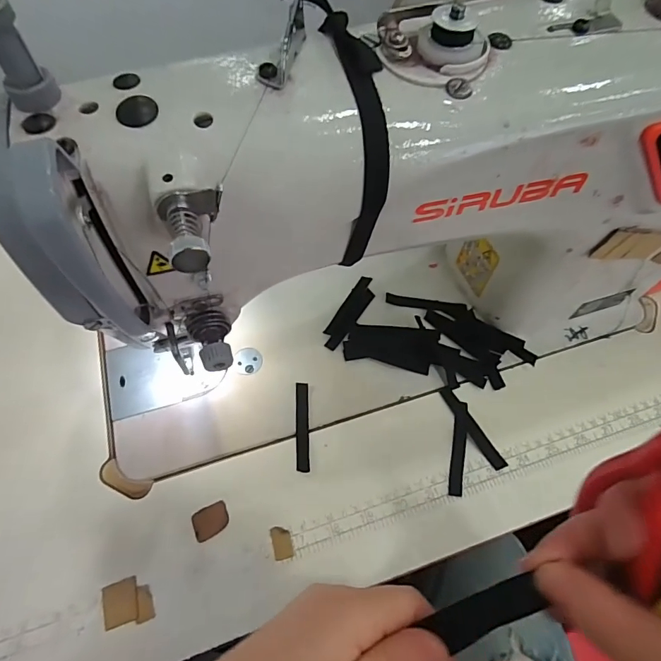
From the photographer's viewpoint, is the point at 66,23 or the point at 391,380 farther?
the point at 66,23

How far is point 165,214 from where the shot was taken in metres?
0.168

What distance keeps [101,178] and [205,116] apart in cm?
4.7

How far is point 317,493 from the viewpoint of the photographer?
32.4 cm

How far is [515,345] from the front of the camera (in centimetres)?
38.5

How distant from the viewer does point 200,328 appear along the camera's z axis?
24.5 centimetres

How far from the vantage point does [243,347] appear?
37.9 cm

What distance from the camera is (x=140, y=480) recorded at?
0.326m

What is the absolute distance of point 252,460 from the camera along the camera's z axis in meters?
0.333

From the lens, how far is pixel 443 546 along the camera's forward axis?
307mm

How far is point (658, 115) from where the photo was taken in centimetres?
20.4

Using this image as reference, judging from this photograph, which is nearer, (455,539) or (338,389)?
(455,539)

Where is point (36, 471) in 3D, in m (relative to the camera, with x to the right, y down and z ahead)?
(-0.220, 0.105, 0.330)

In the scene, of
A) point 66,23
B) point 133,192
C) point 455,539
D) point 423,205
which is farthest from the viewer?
point 66,23

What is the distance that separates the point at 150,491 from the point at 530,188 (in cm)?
31.7

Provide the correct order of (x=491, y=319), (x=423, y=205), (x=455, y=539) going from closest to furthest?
(x=423, y=205)
(x=455, y=539)
(x=491, y=319)

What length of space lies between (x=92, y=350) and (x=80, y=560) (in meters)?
0.160

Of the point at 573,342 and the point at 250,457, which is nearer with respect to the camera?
the point at 250,457

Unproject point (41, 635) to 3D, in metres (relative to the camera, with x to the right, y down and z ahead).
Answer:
(-0.182, 0.192, 0.278)

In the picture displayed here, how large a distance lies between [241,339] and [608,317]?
1.068 ft

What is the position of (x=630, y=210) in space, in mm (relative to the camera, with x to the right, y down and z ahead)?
(178, -71, 263)

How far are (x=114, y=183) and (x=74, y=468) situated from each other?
0.820ft

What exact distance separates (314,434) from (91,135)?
0.247m
